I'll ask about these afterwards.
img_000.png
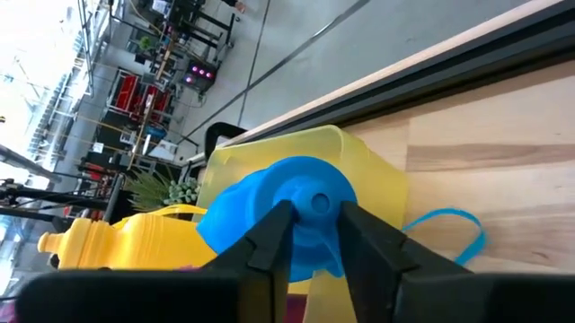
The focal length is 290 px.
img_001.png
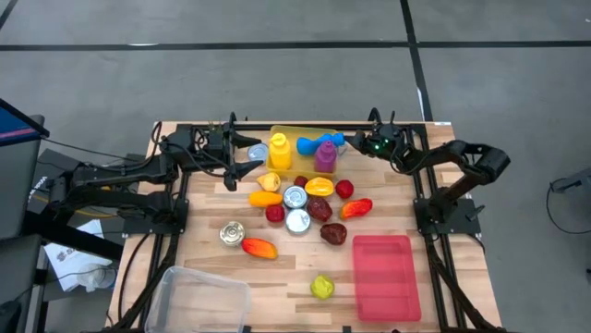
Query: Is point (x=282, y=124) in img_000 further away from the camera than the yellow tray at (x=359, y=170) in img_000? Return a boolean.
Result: True
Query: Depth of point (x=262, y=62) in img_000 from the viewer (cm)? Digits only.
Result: 313.0
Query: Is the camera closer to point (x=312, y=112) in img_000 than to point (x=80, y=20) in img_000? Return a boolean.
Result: True
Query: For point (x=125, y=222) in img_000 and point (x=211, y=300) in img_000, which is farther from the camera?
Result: point (x=125, y=222) in img_000
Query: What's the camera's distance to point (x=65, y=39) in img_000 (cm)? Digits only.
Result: 431.4
